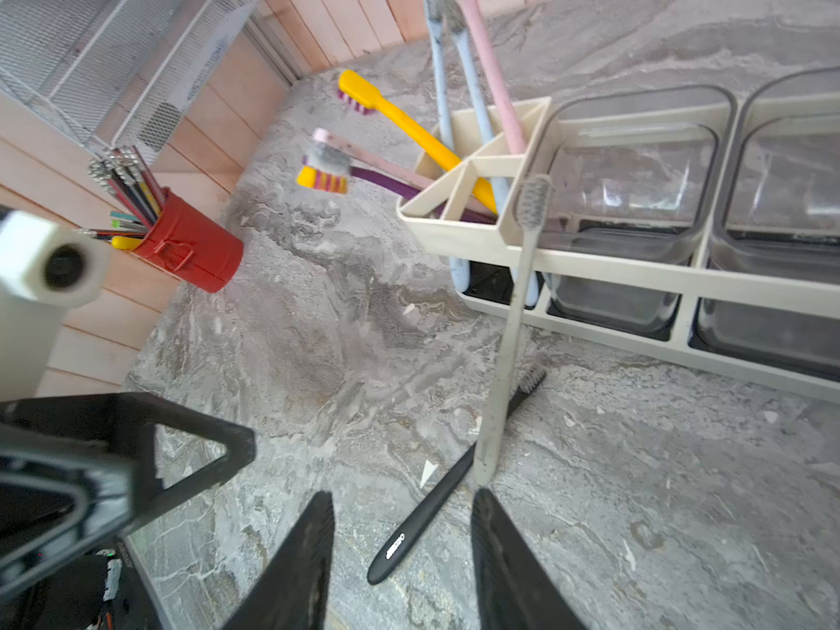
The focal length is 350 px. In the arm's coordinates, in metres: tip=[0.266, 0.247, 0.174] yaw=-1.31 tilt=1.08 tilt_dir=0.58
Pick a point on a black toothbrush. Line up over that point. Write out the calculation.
Black toothbrush: pixel (399, 545)
Going straight down, the gripper lands at: (542, 524)
Error right in the image: about -0.101 m
Error up in the image: about -0.012 m
Image right, in the arm's axes = (cos(yaw), sin(yaw)) = (cos(-1.31), sin(-1.31)) = (0.258, -0.966)
Image up, in the arm's axes = (-sin(yaw), cos(yaw)) = (0.966, 0.258)
Move = error right * image right + error up * image up = -0.101 * (0.258, -0.966) + (-0.012) * (0.966, 0.258) = (-0.038, 0.094) m
New position = tip + move = (0.266, 0.247) + (-0.038, 0.094) = (0.228, 0.341) m
Length of the move = sqrt((-0.038)^2 + 0.094^2) = 0.101 m
Lined up already (within 0.02 m)? 0.101 >= 0.02, so no
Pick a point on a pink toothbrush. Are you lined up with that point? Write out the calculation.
Pink toothbrush: pixel (479, 31)
Going straight down, the gripper lands at: (542, 524)
Error right in the image: about 0.042 m (as if seen from straight overhead; perspective puts the point's pixel left of the landing spot)
Error up in the image: about 0.197 m
Image right, in the arm's axes = (cos(yaw), sin(yaw)) = (cos(-1.31), sin(-1.31)) = (0.258, -0.966)
Image up, in the arm's axes = (-sin(yaw), cos(yaw)) = (0.966, 0.258)
Move = error right * image right + error up * image up = 0.042 * (0.258, -0.966) + 0.197 * (0.966, 0.258) = (0.201, 0.010) m
New position = tip + move = (0.266, 0.247) + (0.201, 0.010) = (0.467, 0.257) m
Length of the move = sqrt(0.201^2 + 0.010^2) = 0.201 m
Lined up (within 0.02 m)? 0.201 >= 0.02, so no
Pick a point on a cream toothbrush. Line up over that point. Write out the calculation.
Cream toothbrush: pixel (535, 193)
Going straight down, the gripper lands at: (542, 524)
Error right in the image: about 0.047 m
Error up in the image: about 0.136 m
Image right, in the arm's axes = (cos(yaw), sin(yaw)) = (cos(-1.31), sin(-1.31)) = (0.258, -0.966)
Image up, in the arm's axes = (-sin(yaw), cos(yaw)) = (0.966, 0.258)
Move = error right * image right + error up * image up = 0.047 * (0.258, -0.966) + 0.136 * (0.966, 0.258) = (0.144, -0.010) m
New position = tip + move = (0.266, 0.247) + (0.144, -0.010) = (0.410, 0.237) m
Length of the move = sqrt(0.144^2 + (-0.010)^2) = 0.144 m
Lined up already (within 0.02 m)? 0.144 >= 0.02, so no
